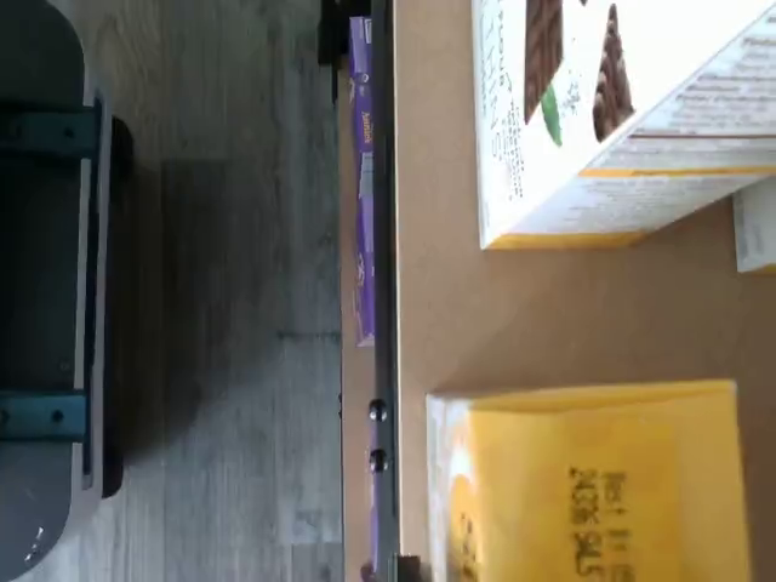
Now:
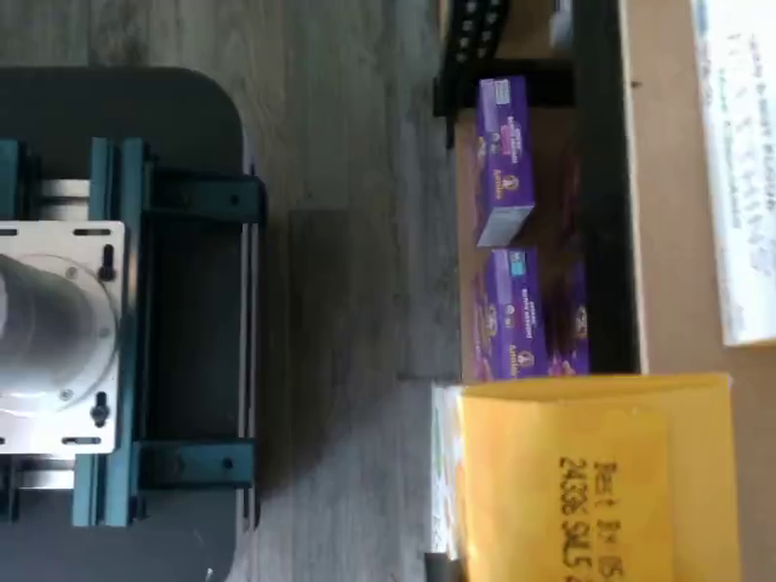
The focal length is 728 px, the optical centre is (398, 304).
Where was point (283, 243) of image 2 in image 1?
[156, 193]
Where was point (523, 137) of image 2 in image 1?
hidden
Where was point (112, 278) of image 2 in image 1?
out of view
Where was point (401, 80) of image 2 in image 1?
[285, 26]
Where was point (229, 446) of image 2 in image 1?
[60, 398]
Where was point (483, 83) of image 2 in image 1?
[352, 20]
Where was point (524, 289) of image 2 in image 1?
hidden
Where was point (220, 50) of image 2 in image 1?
out of view
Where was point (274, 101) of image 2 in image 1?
[148, 42]
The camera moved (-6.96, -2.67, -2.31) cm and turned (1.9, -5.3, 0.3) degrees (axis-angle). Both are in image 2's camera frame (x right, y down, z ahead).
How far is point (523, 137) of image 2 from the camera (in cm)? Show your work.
In image 1: hidden, so can't triangulate
Depth by eye ≈ 77.1 cm
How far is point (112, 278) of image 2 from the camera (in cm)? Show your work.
In image 1: out of view, so can't triangulate
Depth by eye ≈ 60.6 cm
